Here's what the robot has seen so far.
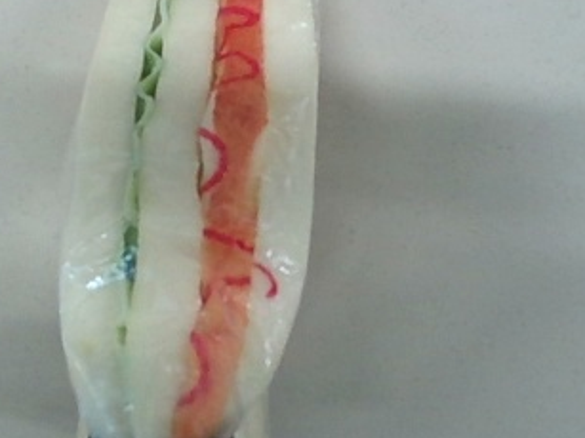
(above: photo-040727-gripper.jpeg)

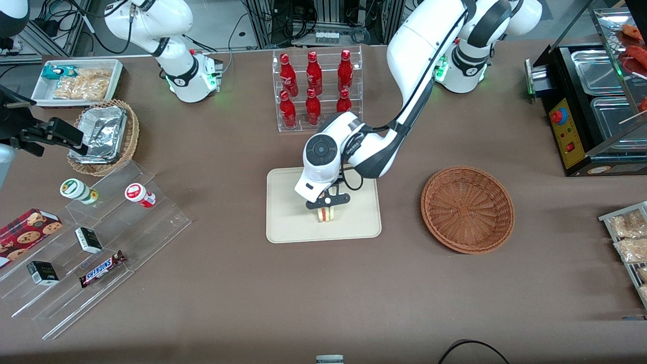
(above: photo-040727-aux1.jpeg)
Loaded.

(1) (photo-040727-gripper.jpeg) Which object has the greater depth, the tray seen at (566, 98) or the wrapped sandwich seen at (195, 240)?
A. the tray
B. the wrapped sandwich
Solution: A. the tray
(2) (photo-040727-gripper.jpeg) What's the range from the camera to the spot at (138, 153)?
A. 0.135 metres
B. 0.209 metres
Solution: A. 0.135 metres
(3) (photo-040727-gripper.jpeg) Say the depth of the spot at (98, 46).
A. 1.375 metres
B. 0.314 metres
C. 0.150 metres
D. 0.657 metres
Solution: C. 0.150 metres
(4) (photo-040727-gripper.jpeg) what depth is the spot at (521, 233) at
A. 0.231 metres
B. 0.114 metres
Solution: A. 0.231 metres
